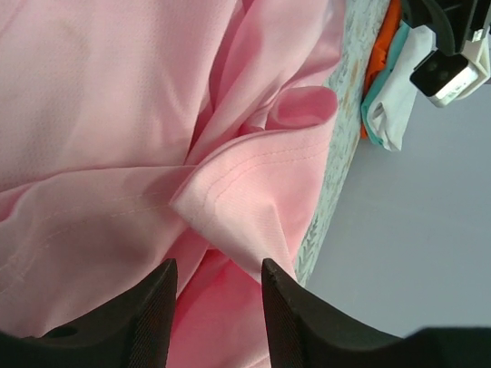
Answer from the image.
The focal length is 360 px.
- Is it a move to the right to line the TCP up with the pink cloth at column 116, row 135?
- no
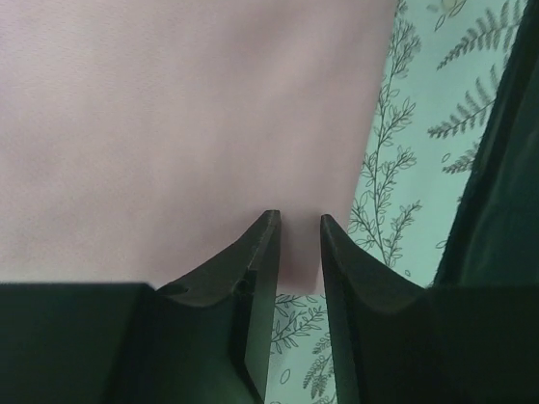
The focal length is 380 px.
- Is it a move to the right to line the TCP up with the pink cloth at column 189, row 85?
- no
